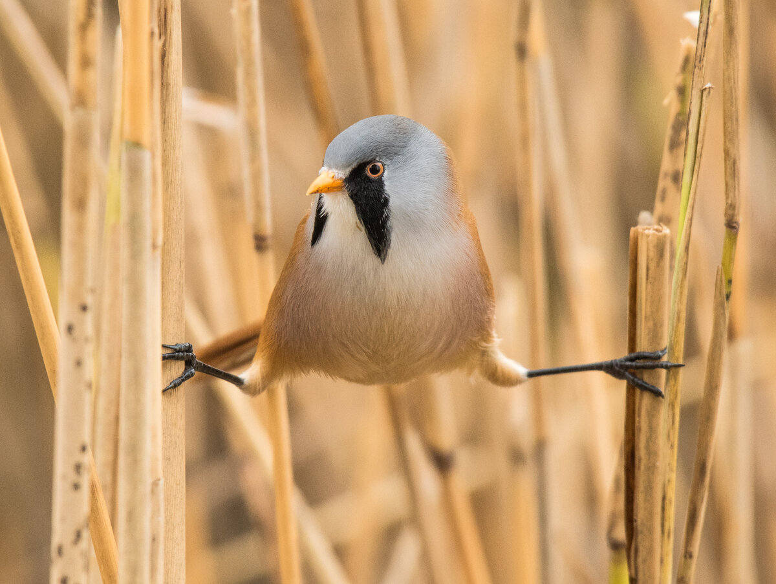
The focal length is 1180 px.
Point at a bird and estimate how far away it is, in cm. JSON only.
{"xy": [387, 278], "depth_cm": 23.6}
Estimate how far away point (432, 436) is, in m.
0.299
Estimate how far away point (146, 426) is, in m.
0.190
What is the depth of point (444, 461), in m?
0.294
